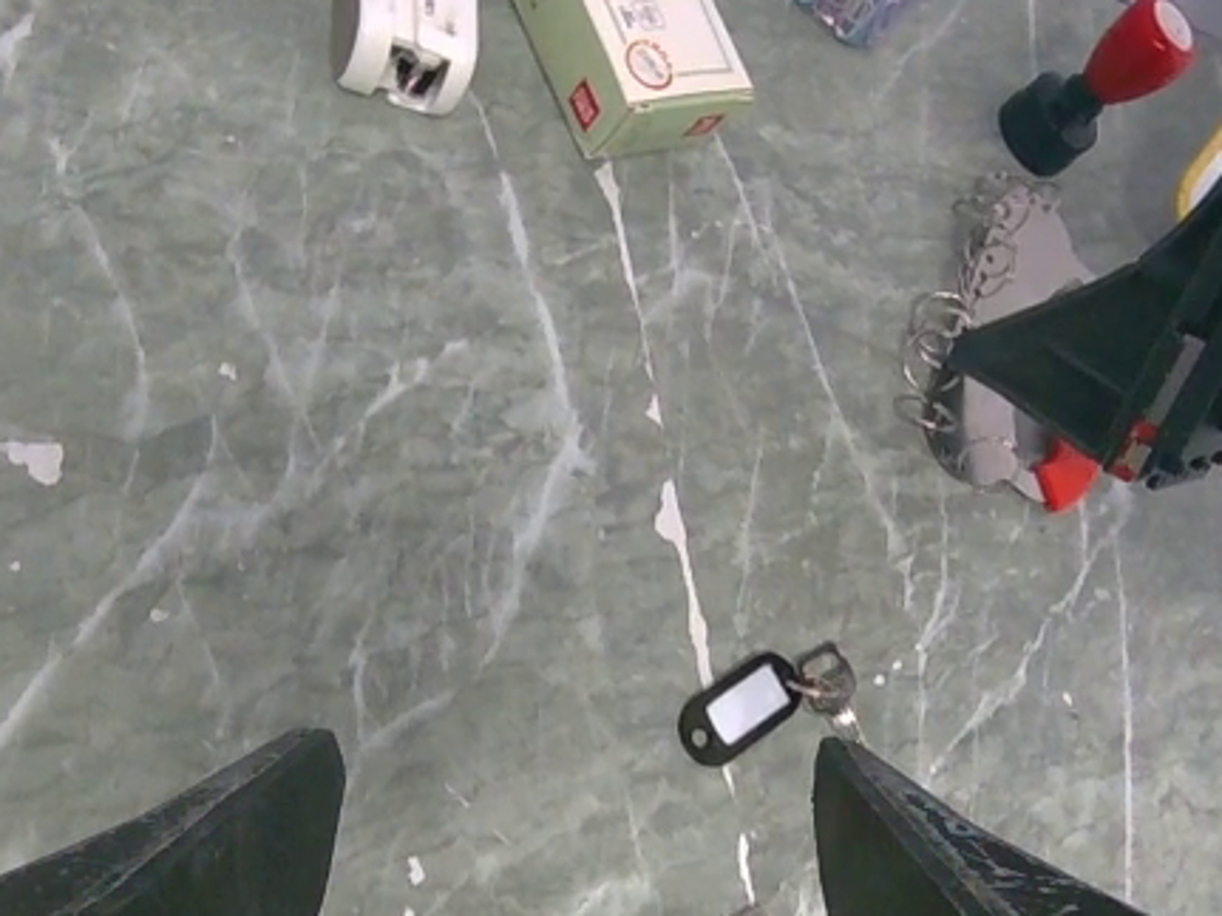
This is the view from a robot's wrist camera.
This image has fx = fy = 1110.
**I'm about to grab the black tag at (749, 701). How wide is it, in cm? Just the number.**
2.2

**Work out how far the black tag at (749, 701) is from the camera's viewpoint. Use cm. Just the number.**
34.3

